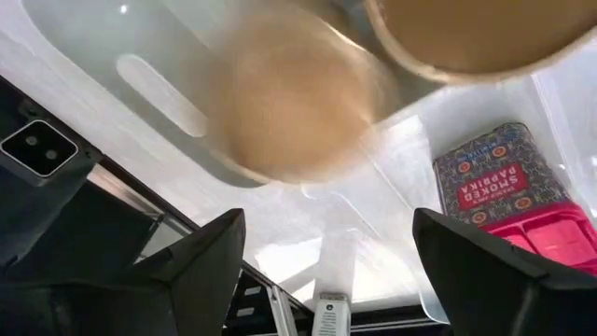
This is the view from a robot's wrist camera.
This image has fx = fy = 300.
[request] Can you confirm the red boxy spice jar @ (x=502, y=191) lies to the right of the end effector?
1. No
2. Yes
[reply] 2
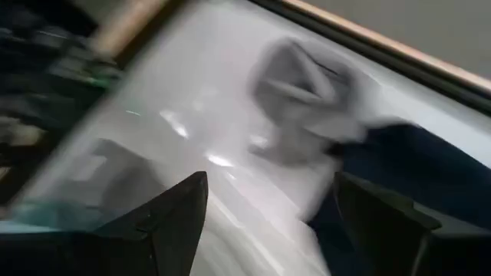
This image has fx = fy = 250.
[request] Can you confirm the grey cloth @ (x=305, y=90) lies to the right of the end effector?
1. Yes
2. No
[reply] 1
